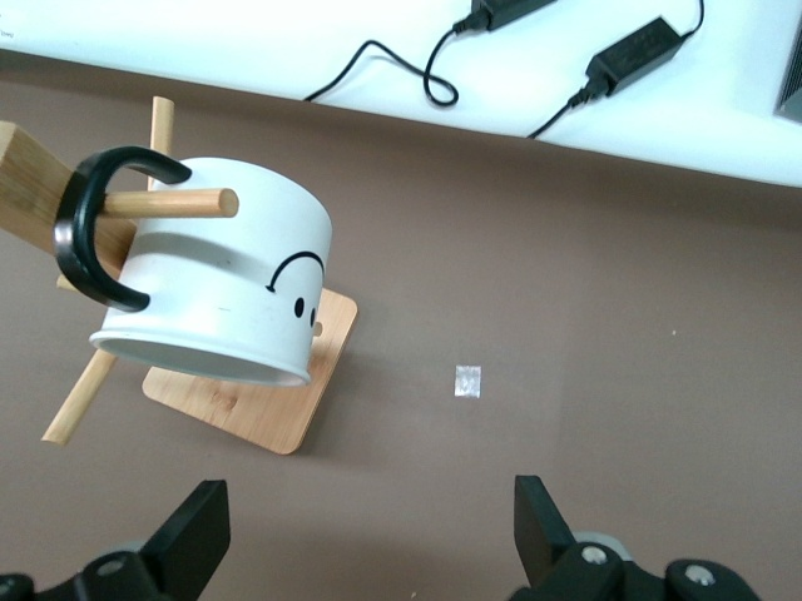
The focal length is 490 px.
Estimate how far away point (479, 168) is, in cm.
54.0
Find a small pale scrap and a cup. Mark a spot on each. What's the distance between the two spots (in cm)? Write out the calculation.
Small pale scrap: at (466, 382), depth ≈ 47.3 cm
Cup: at (226, 282), depth ≈ 19.4 cm
Offset in the image plane ≈ 15.6 cm
Depth offset = 47.3 - 19.4 = 27.9 cm
Distance = sqrt(offset in the image plane^2 + depth offset^2) = sqrt(15.6^2 + 27.9^2) = 32.0 cm
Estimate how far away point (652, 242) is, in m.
0.518
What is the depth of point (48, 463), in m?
0.445
